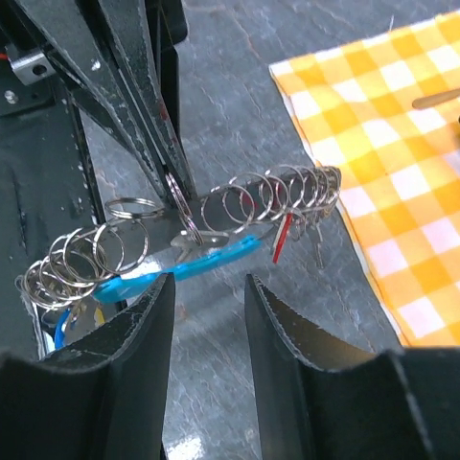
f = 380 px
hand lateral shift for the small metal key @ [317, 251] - Right: 9 cm.
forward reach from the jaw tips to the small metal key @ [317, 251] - 10 cm.
